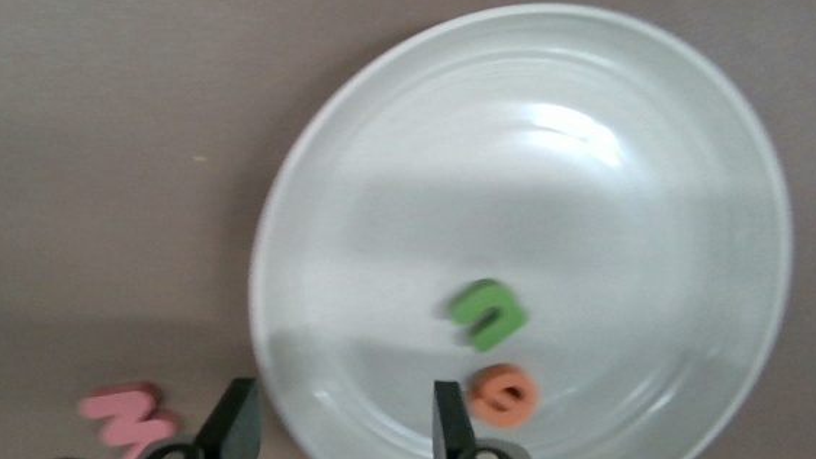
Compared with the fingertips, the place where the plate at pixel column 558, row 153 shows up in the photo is higher.
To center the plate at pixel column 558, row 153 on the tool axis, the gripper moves 76 millimeters to the right and 74 millimeters up.
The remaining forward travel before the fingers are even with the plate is 55 millimeters.
